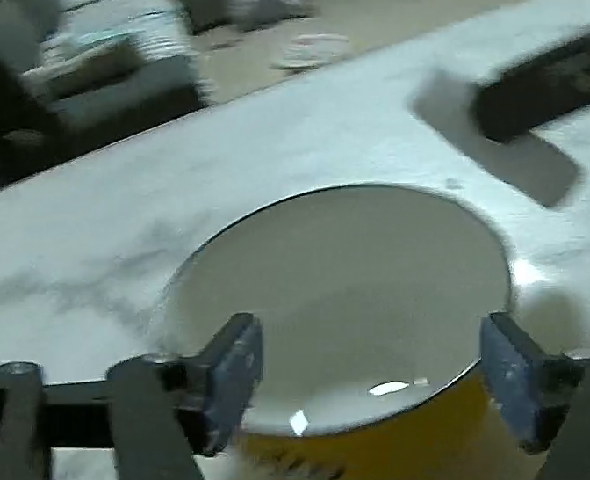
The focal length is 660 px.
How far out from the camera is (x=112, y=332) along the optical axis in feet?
0.914

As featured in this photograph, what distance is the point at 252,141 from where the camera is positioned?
1.287 feet

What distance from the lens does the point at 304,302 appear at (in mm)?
205

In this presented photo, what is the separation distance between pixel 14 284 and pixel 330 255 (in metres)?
0.204

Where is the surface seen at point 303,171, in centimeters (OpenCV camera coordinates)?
(0.4, -3.6, 34.5)

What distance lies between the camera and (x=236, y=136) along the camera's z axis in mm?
400

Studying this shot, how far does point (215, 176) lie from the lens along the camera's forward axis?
0.368 meters

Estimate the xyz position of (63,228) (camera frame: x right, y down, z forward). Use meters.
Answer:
(-0.135, -0.005, 0.365)

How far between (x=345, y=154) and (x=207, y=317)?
0.611 ft

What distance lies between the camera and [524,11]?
0.459 m

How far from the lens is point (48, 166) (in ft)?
3.226

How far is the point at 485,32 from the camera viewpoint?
44.0cm

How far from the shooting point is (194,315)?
0.184 m

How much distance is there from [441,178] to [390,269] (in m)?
0.124

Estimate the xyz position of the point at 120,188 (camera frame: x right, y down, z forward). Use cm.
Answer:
(-10.5, -2.9, 38.4)
